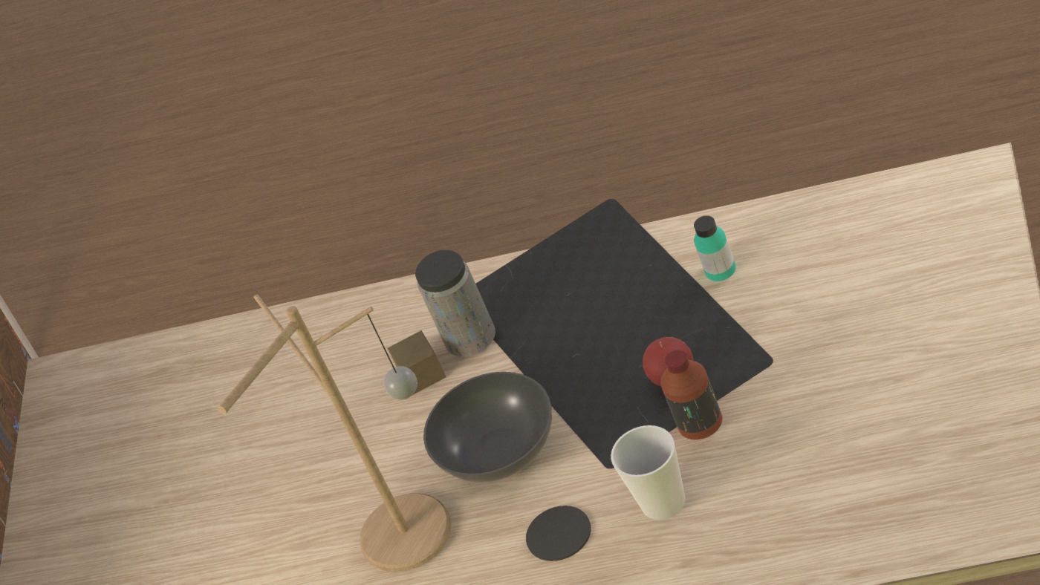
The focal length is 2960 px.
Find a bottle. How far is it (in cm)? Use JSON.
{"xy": [713, 249], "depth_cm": 408.6}
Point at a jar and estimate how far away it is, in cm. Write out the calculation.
Pixel: (455, 303)
Edge pixels: (432, 252), (477, 354)
Size in pixels = sqrt((477 - 432)^2 + (354 - 252)^2) = 111 px
Real size: about 16.3 cm
Depth = focal length * real size / size in pixels = 2960 * 16.3 / 111 = 434.7 cm
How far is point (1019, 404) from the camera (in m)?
3.826
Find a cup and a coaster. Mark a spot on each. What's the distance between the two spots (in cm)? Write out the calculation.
Cup: pixel (650, 470), depth: about 388.7 cm
Coaster: pixel (558, 533), depth: about 389.9 cm
Offset across the image: about 14.7 cm
Depth offset = 389.9 - 388.7 = 1.2 cm
Distance = sqrt(offset across the image^2 + depth offset^2) = sqrt(14.7^2 + 1.2^2) = 14.7 cm
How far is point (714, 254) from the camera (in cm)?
409.2
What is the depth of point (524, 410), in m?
4.049
